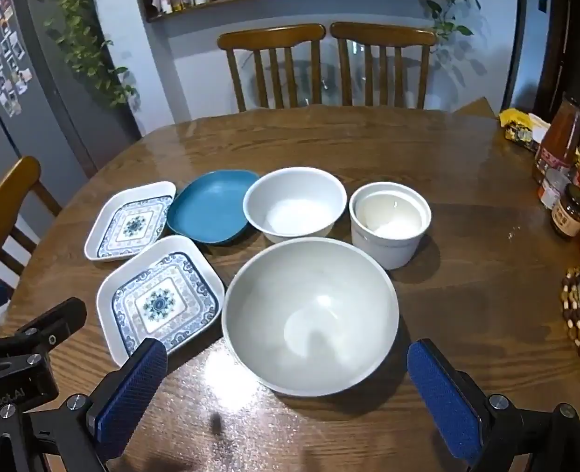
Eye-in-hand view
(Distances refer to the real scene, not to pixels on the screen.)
The distance from the spot at column 380, row 414 to the spot at column 232, row 213 is 30 cm.
The range from the camera to the spot at column 332, row 414 is 21 cm.
Going straight from the spot at column 401, row 435 to the spot at column 187, row 127 covers 69 cm.
The depth at the spot at column 187, row 127 is 62 cm.
The Euclidean distance from the spot at column 143, row 119 to the spot at column 332, row 414 measures 155 cm.
The camera sees the spot at column 143, row 119 at a depth of 129 cm.
The depth of the spot at column 401, row 435 is 19 cm.
Of the spot at column 232, row 213 and the spot at column 303, row 382, the camera is farther from the spot at column 232, row 213.
